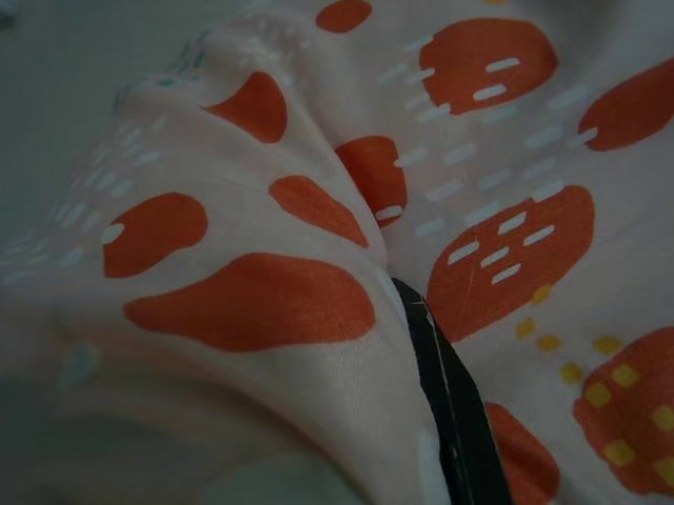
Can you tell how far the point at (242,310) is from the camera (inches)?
That's 2.4 inches.

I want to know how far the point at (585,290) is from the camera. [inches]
About 3.4 inches.

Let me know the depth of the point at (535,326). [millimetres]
Around 87 millimetres.

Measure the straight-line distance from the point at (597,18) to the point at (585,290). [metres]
approx 0.067 metres

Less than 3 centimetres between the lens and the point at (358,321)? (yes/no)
no

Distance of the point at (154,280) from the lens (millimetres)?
Somewhere near 69 millimetres.

